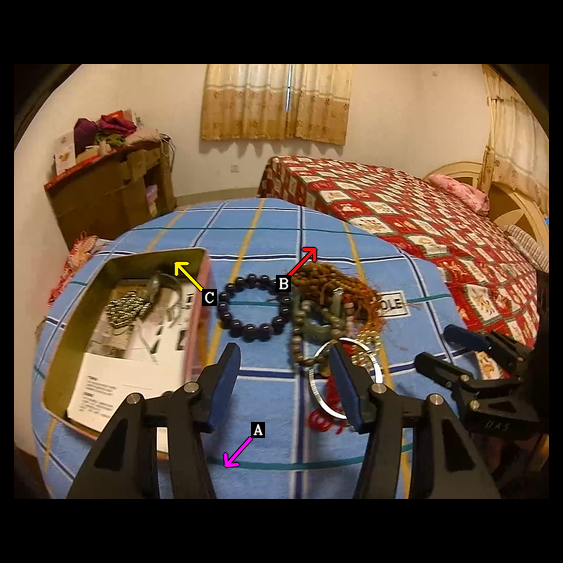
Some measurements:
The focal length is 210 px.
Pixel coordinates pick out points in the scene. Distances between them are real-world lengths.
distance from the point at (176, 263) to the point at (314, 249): 18 cm
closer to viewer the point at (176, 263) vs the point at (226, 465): the point at (226, 465)
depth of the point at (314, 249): 28 cm
